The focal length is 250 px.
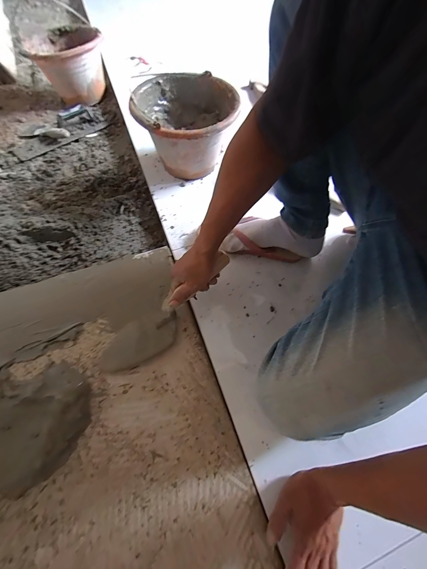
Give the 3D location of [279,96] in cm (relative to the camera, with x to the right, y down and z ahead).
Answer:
(6.9, -19.7, 25.9)

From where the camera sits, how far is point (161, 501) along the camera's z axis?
1.213ft

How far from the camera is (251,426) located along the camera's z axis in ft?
1.376

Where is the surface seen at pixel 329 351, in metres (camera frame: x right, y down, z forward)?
(0.152, 0.088, 0.323)

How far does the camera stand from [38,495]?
14.58 inches

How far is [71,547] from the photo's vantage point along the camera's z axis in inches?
13.56

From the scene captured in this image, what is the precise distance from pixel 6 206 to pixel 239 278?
2.195ft

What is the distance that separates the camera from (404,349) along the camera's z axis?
12.00 inches

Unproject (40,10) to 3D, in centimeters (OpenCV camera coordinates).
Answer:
(-96.6, -153.1, 138.2)

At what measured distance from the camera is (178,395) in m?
0.435

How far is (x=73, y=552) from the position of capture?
1.124ft

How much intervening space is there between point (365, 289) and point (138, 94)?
0.657 metres

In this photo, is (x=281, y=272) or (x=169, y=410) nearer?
(x=169, y=410)

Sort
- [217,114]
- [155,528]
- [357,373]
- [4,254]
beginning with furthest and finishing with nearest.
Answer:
[217,114] → [4,254] → [155,528] → [357,373]

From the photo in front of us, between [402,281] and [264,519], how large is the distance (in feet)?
1.289

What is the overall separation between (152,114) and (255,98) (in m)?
0.493

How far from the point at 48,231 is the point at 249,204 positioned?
485 mm

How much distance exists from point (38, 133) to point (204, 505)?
1.120 m

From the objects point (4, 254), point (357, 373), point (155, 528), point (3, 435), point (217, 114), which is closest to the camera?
point (357, 373)

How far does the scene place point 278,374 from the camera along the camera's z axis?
0.336m

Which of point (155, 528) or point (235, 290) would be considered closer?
point (155, 528)

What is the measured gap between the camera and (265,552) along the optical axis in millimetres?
350

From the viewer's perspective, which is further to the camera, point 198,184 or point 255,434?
point 198,184
